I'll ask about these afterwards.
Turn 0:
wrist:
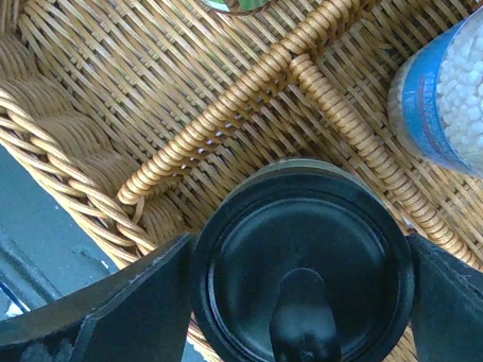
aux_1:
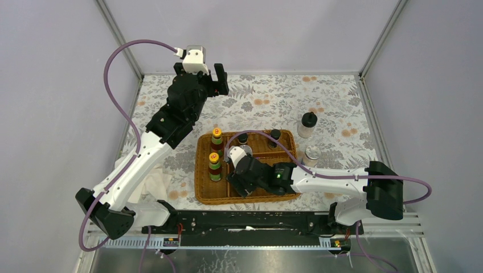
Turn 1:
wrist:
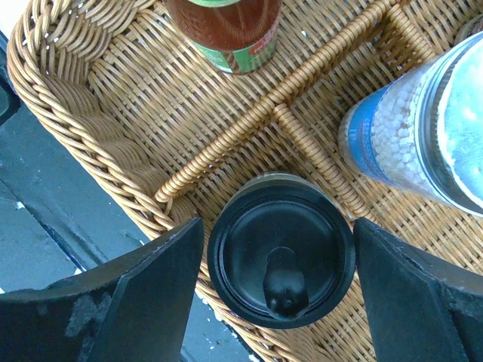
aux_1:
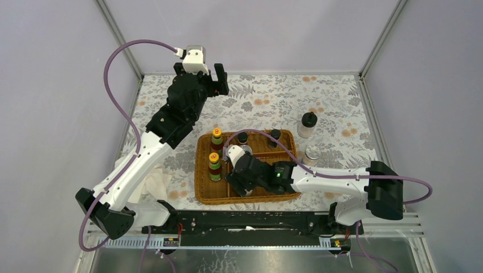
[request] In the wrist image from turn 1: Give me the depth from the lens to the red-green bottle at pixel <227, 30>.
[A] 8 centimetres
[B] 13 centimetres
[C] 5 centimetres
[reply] B
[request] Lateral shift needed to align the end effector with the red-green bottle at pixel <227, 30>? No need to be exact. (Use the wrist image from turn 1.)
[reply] left: 2 centimetres
